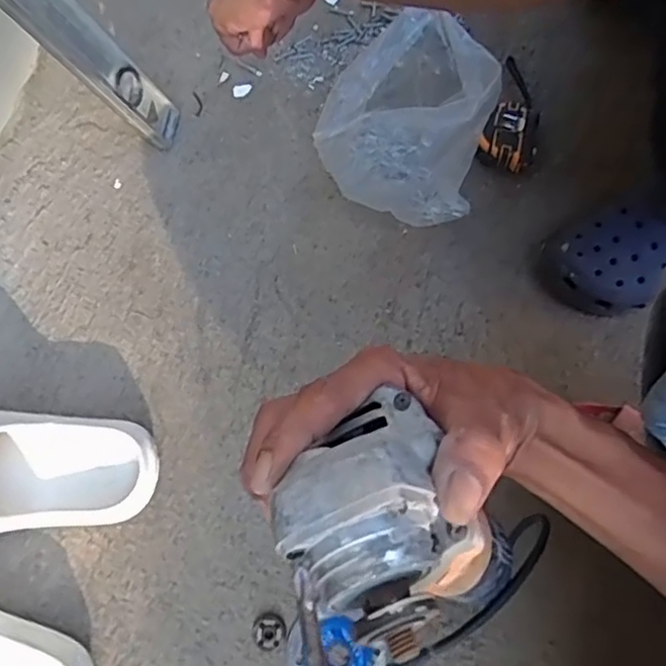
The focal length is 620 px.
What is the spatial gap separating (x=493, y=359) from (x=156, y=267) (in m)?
0.375

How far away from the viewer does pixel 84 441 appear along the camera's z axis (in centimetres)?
59.3

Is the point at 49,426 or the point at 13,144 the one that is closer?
the point at 49,426

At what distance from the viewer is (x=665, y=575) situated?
0.319 m

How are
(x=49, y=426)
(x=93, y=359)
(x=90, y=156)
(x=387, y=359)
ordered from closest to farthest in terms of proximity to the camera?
1. (x=387, y=359)
2. (x=49, y=426)
3. (x=93, y=359)
4. (x=90, y=156)

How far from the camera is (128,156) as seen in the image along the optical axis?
718mm

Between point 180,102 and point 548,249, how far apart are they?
0.467 m

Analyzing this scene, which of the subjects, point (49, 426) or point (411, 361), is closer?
point (411, 361)

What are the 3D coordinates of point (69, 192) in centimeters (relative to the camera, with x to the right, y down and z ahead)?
(-30.4, -16.4, 71.2)

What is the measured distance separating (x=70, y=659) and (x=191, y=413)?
22.1 centimetres

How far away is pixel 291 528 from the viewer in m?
0.205

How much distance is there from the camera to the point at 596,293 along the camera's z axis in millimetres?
621

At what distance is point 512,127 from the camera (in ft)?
2.207

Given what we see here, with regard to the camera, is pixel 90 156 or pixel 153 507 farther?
pixel 90 156

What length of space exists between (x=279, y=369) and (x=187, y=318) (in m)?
0.113

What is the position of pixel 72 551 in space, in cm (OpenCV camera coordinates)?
(-24.2, 20.0, 61.0)

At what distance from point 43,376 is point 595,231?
22.97 inches

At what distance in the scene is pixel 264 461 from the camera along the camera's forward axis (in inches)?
9.08

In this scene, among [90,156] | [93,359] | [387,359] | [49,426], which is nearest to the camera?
[387,359]

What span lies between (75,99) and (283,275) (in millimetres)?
349

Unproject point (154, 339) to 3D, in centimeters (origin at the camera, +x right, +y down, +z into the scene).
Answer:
(-18.7, 0.4, 66.0)

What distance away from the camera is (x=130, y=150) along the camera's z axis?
0.719m

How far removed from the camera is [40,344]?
0.661 metres
